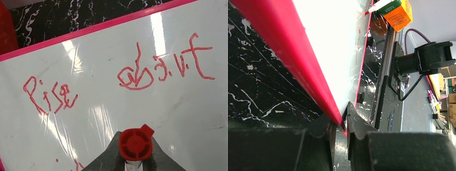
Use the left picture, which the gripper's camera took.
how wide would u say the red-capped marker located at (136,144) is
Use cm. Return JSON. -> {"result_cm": 1.4}
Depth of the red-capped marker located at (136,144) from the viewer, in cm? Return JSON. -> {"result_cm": 10.0}
